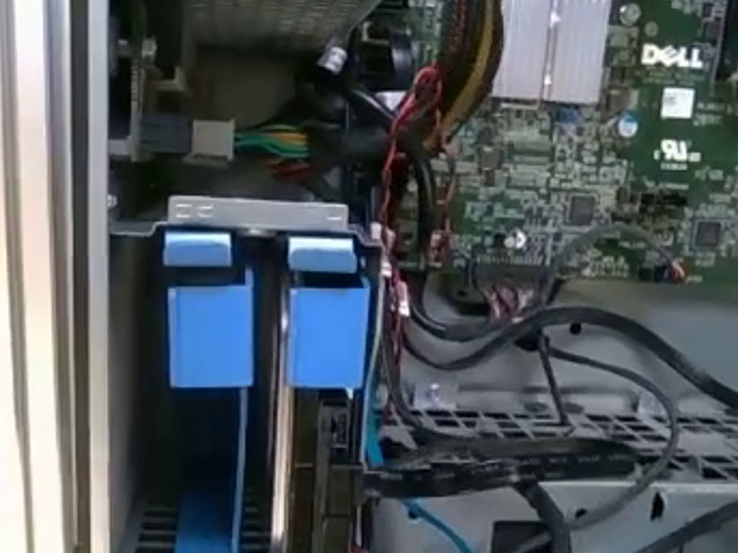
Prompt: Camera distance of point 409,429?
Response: 349 mm.

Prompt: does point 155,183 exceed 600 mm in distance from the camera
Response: no

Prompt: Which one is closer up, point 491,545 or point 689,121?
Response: That's point 491,545.

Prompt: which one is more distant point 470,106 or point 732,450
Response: Point 732,450 is deeper.

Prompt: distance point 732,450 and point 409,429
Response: Approximately 128 mm.

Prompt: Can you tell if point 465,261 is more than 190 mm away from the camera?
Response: yes

